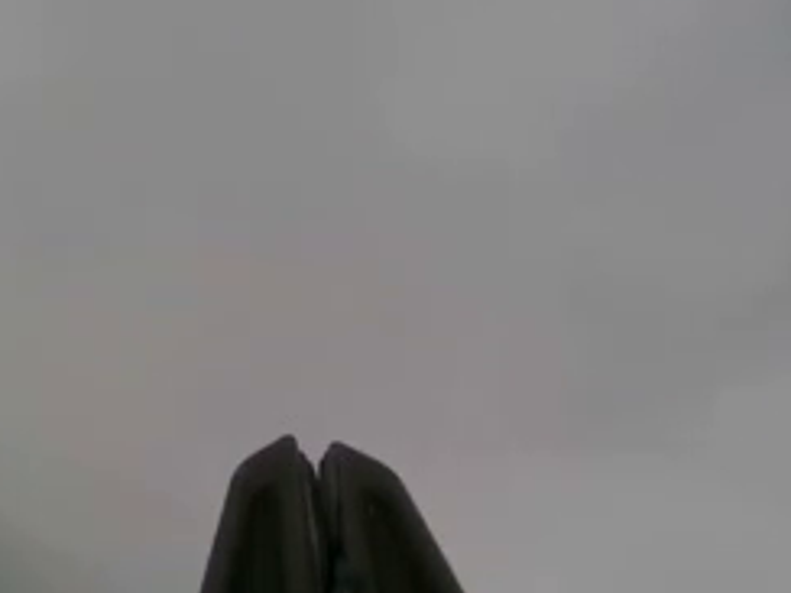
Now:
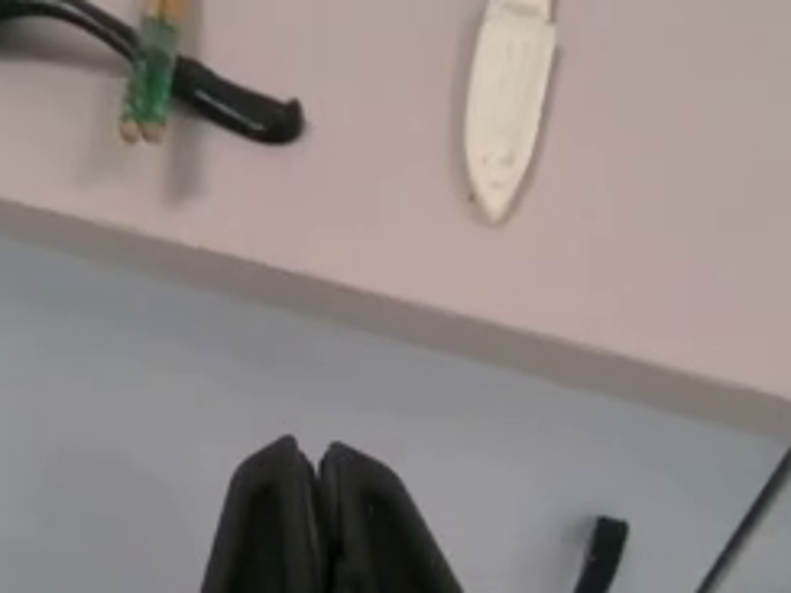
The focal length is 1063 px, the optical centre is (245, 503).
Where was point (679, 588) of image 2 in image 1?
out of view
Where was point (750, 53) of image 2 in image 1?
out of view
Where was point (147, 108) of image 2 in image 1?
out of view
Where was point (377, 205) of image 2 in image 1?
out of view
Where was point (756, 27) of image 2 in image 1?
out of view
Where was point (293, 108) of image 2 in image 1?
out of view
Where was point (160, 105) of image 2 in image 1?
out of view
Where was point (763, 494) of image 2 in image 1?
out of view
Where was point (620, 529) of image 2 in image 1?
out of view
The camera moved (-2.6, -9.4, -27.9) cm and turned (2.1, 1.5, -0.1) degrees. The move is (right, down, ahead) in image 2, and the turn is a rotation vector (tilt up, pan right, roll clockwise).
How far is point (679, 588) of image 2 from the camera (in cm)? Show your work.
Same point in image 1: out of view, so can't triangulate
Estimated depth: about 35.4 cm
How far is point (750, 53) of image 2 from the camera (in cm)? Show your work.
Same point in image 1: out of view, so can't triangulate
Estimated depth: about 34.8 cm
